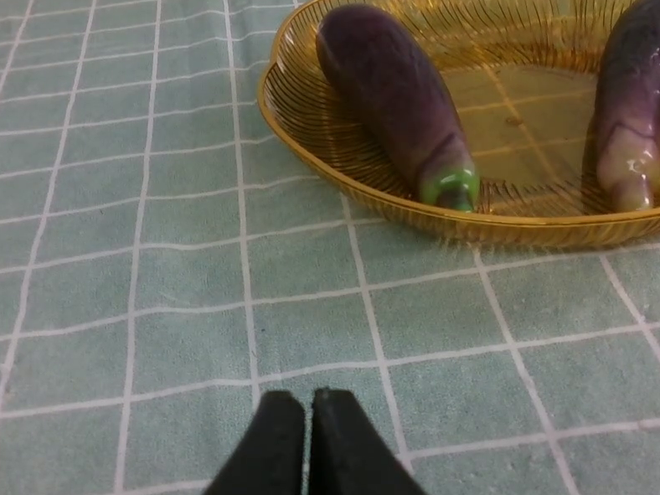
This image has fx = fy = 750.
What is the distance between the camera and the spot at (357, 413), in inches? A rough figure will do.
Answer:
4 inches
Depth reading at the spot at (484, 209), in inches? A rough figure will do.
Answer:
13 inches
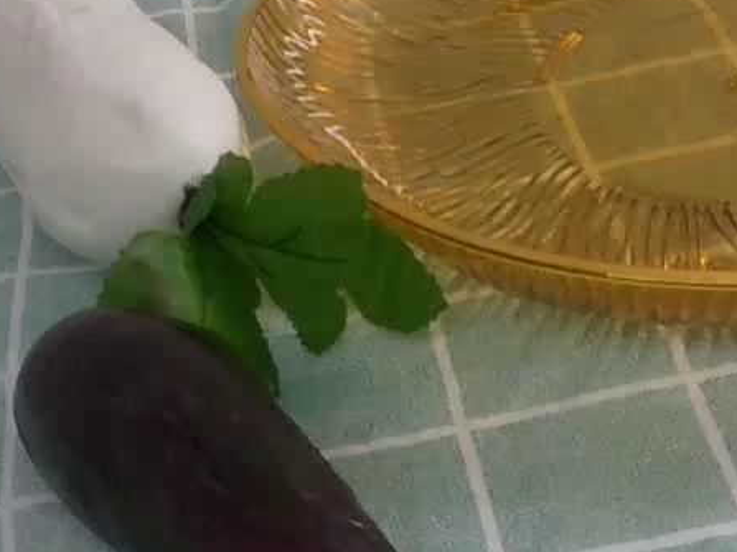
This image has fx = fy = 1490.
What is the distance between the camera and the spot at (584, 144), in inches? A rough figure will do.
Answer:
15 inches
Depth reading at the spot at (287, 63), in inches? A rough figure will do.
Answer:
15 inches
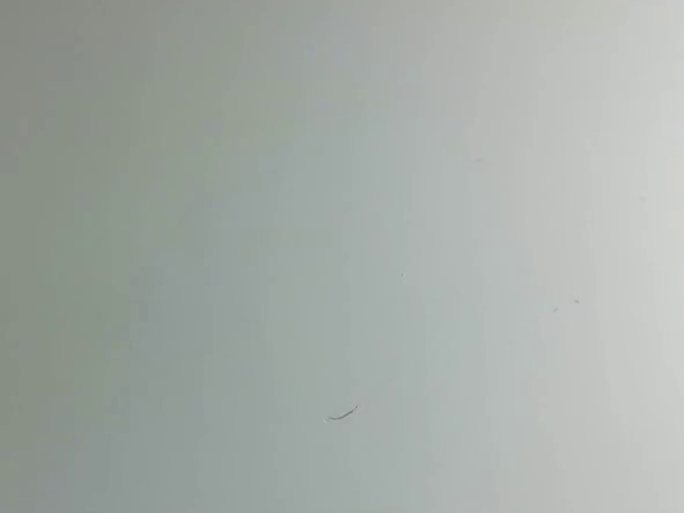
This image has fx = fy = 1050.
What is the distance between the camera and the spot at (227, 151), in inches? A rough figure will do.
Answer:
15 inches
Depth reading at the spot at (565, 398), in inches? A rough figure will do.
Answer:
15 inches
